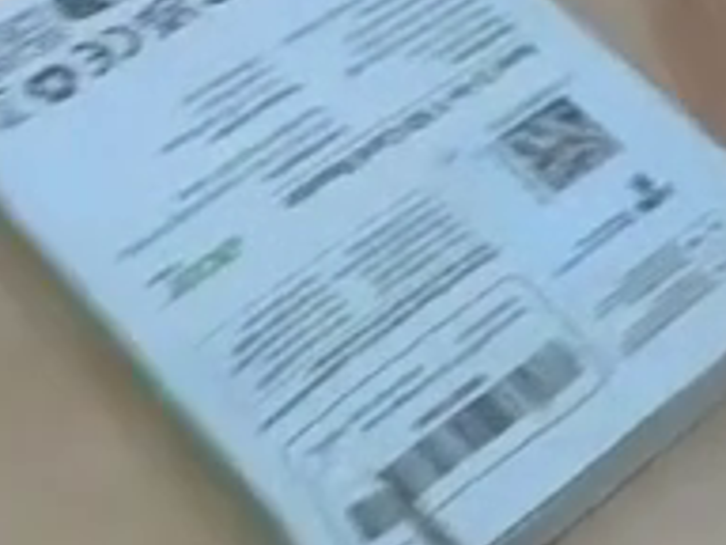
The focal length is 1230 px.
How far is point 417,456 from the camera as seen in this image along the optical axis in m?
0.16

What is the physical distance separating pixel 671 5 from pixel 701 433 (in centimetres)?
8.4

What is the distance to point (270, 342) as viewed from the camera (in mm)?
168

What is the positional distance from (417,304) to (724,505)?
2.03 inches

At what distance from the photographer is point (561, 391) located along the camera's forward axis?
16.0cm

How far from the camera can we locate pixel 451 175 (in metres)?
0.18

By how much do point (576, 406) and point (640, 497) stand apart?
21 millimetres

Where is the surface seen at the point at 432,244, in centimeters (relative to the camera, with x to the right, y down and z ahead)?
(1.0, -0.4, 17.4)

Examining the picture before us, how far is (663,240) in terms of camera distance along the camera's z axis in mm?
172

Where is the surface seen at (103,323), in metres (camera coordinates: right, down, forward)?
(-0.033, 0.007, 0.173)

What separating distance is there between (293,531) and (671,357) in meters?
0.05

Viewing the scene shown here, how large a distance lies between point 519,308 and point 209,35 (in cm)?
6.6

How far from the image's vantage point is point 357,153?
18.3cm

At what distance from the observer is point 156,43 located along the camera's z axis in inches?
7.78

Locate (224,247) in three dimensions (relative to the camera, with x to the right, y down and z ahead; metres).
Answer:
(-0.018, -0.003, 0.176)

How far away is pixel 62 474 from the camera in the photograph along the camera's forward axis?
17.7 centimetres

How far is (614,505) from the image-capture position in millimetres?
168

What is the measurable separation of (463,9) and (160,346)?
72mm

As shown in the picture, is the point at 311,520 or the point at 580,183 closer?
the point at 311,520
